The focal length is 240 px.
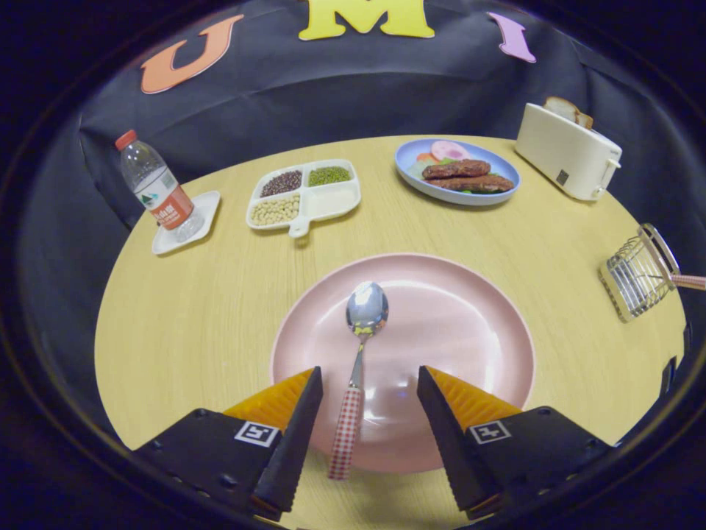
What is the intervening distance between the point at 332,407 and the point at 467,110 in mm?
805

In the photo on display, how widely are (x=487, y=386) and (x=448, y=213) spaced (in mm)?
241

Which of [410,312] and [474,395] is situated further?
[410,312]

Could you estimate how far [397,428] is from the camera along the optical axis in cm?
13.5

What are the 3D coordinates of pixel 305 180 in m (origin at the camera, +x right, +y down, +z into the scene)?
(-0.073, -0.144, 0.330)

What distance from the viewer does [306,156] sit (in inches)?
17.07

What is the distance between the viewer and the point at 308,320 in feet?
0.65

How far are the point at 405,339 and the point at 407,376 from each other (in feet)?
0.12

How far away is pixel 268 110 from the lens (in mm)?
430

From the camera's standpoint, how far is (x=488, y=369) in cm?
15.5

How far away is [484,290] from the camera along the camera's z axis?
0.19m

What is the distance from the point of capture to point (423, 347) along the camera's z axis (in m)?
0.18

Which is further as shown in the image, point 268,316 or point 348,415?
point 268,316

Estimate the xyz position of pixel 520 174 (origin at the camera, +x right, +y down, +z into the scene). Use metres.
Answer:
(0.329, -0.213, 0.350)

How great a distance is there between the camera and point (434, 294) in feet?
0.68

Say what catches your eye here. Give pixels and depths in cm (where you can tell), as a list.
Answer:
- checked handle (690, 281)
- white tray (305, 195): 30.4 cm
- wire cutlery holder (636, 276)
- water bottle (154, 185)
- blue plate (457, 173): 28.3 cm
- spoon (358, 368): 16.8 cm

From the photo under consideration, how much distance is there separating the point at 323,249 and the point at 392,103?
0.52 m
